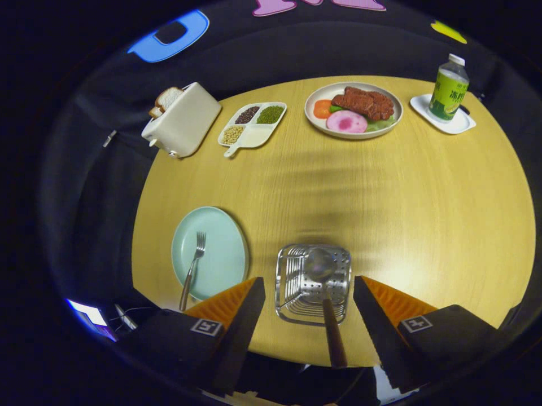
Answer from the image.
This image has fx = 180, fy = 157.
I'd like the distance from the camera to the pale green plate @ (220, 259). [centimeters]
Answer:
31.9
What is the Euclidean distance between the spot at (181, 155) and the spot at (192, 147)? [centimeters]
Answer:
4.5
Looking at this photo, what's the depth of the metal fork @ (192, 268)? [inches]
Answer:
12.9
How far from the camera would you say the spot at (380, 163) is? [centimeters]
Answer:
25.6
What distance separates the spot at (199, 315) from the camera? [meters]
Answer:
0.083
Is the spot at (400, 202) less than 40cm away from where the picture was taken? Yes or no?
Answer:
yes
